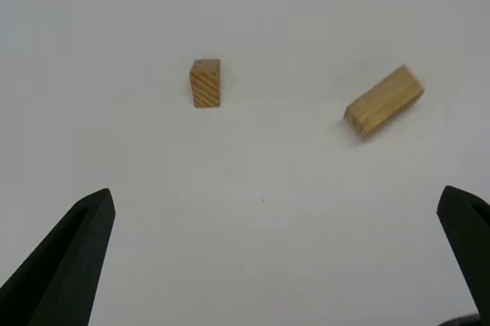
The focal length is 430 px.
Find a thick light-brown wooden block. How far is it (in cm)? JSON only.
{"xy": [397, 91], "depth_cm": 36.1}
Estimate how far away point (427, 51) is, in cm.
39.2
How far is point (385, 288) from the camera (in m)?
0.380
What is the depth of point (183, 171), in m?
0.410
